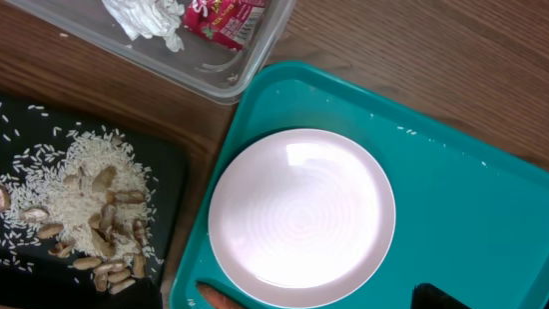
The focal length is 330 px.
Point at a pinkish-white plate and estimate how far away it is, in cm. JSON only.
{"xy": [302, 206], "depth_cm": 33.5}
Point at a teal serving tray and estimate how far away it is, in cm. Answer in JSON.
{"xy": [493, 216], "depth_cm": 36.4}
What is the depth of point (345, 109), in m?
0.322
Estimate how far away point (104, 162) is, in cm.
30.3
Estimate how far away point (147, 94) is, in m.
0.303
